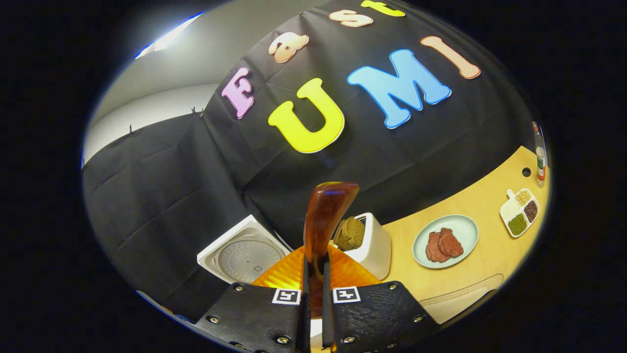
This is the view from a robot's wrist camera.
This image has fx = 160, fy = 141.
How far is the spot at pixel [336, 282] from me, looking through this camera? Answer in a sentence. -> From the lens, the spot at pixel [336, 282] is about 3.0 in away.
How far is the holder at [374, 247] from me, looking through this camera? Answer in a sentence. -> From the lens, the holder at [374, 247] is about 14.1 in away.
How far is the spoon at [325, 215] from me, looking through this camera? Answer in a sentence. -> From the lens, the spoon at [325, 215] is about 3.4 in away.
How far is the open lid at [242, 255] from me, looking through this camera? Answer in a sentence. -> From the lens, the open lid at [242, 255] is about 13.8 in away.
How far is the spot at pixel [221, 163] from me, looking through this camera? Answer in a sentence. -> From the lens, the spot at pixel [221, 163] is about 40.3 in away.
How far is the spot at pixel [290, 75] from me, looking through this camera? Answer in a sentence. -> From the lens, the spot at pixel [290, 75] is about 25.0 in away.
